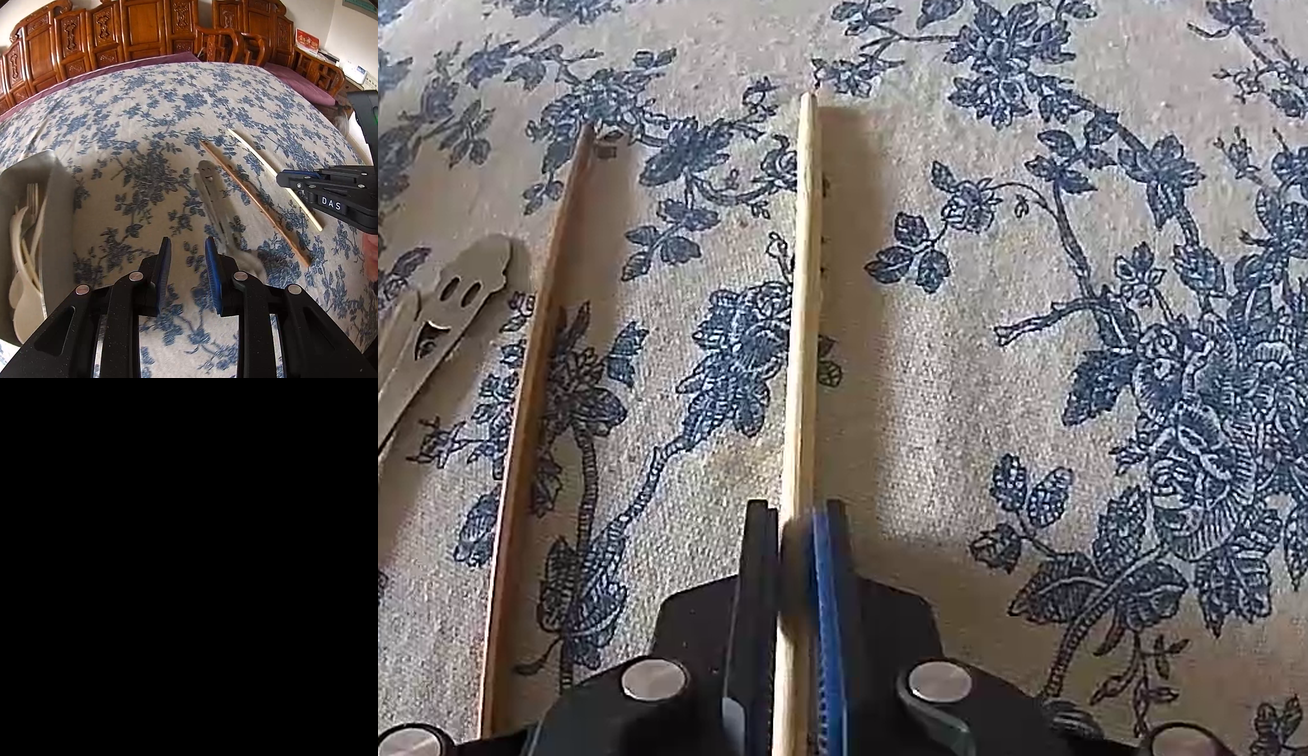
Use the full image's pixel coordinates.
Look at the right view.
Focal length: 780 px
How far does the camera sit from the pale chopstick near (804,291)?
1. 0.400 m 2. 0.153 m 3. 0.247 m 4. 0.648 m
2. 0.153 m
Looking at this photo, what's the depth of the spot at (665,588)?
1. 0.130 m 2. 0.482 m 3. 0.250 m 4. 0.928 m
1. 0.130 m
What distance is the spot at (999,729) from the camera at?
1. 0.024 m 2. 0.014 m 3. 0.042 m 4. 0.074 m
4. 0.074 m
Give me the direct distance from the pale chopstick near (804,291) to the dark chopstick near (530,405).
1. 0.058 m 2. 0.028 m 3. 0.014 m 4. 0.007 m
1. 0.058 m
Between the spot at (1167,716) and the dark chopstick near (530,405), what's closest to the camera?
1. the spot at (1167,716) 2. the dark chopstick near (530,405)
1. the spot at (1167,716)
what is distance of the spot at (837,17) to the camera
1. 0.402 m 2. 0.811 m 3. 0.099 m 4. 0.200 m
4. 0.200 m
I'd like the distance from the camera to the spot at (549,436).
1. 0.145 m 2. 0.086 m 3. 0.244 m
1. 0.145 m
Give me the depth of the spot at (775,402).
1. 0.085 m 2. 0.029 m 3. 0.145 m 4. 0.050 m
3. 0.145 m
